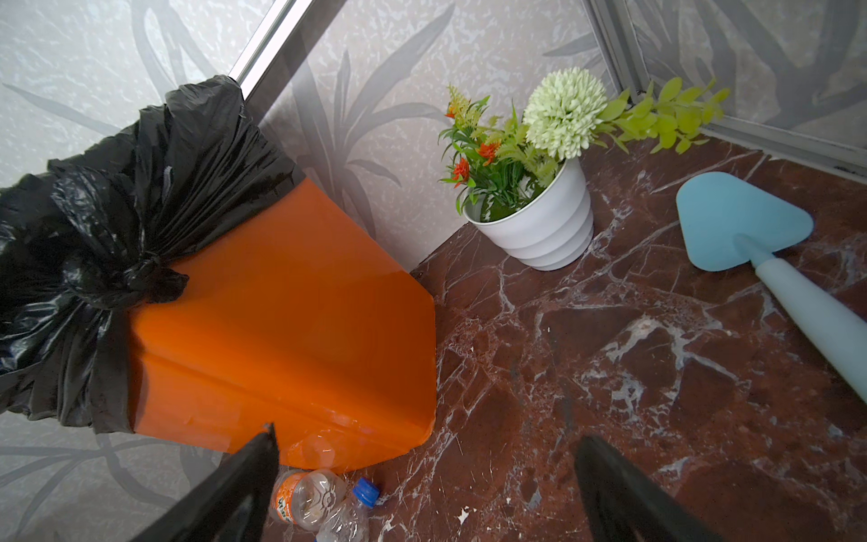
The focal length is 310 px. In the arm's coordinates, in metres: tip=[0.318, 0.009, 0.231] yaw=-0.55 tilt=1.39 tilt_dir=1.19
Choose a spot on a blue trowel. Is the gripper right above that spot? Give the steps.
Blue trowel: at (738, 222)
Where the gripper would land: below the picture
Error right in the picture: about 0.176 m
Error up in the picture: about 0.180 m
Picture right, in the arm's axes = (cos(yaw), sin(yaw)) = (cos(-0.55), sin(-0.55)) = (0.853, -0.523)
Picture up, in the arm's axes = (-sin(yaw), cos(yaw)) = (0.523, 0.853)
Move = error right * picture right + error up * picture up = 0.176 * (0.853, -0.523) + 0.180 * (0.523, 0.853) = (0.244, 0.061) m
Target = tip + move = (0.318, 0.009) + (0.244, 0.061) = (0.562, 0.070) m
Length of the move = sqrt(0.244^2 + 0.061^2) = 0.252 m
Lined up (within 0.02 m)? 0.252 >= 0.02, so no
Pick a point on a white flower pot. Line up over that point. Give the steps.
White flower pot: at (546, 234)
Where the gripper would land: below the picture
Error right in the picture: about 0.046 m
Error up in the picture: about 0.224 m
Picture right, in the arm's axes = (cos(yaw), sin(yaw)) = (cos(-0.55), sin(-0.55)) = (0.853, -0.523)
Picture up, in the arm's axes = (-sin(yaw), cos(yaw)) = (0.523, 0.853)
Move = error right * picture right + error up * picture up = 0.046 * (0.853, -0.523) + 0.224 * (0.523, 0.853) = (0.156, 0.167) m
Target = tip + move = (0.318, 0.009) + (0.156, 0.167) = (0.474, 0.176) m
Length of the move = sqrt(0.156^2 + 0.167^2) = 0.229 m
Lined up already (within 0.02 m)? 0.229 >= 0.02, so no
